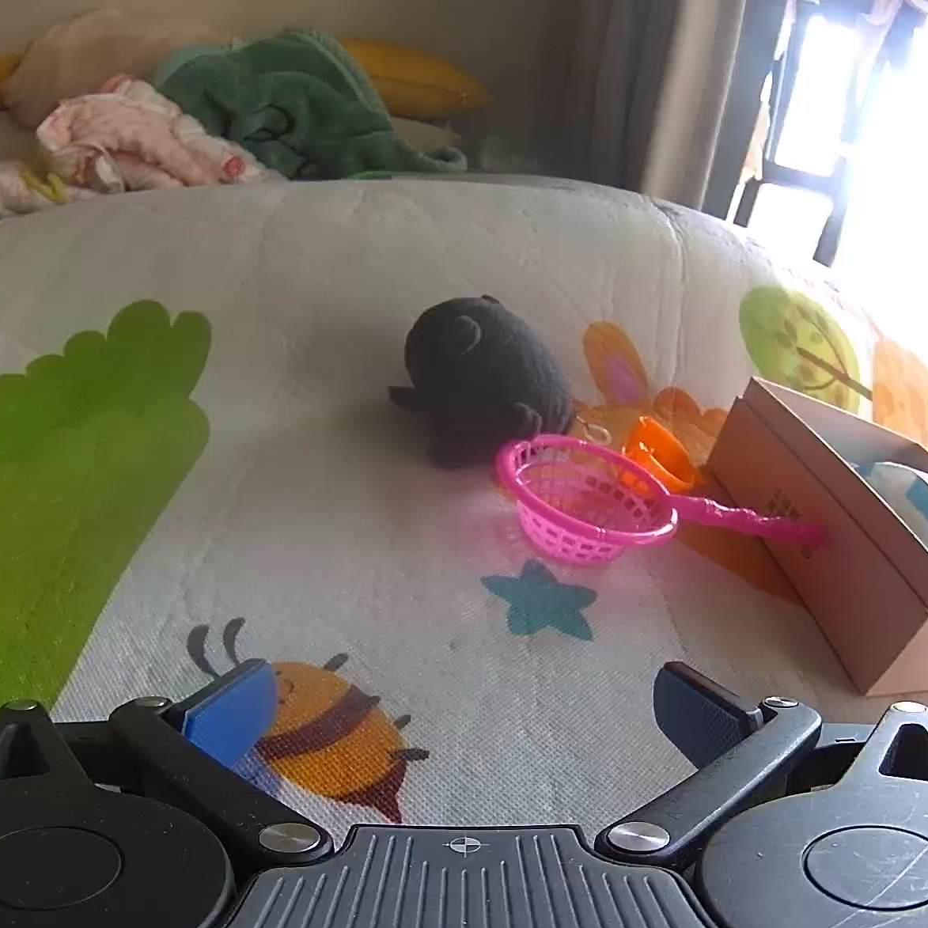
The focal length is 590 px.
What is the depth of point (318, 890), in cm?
5.1
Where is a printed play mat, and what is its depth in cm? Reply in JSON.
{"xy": [225, 513], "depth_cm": 22.0}
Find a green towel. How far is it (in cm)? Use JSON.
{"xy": [296, 104], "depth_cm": 66.7}
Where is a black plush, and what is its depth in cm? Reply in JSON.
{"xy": [484, 376], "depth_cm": 26.0}
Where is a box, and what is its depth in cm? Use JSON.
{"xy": [881, 602], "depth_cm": 21.1}
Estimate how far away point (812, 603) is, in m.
0.256
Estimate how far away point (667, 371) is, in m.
0.391
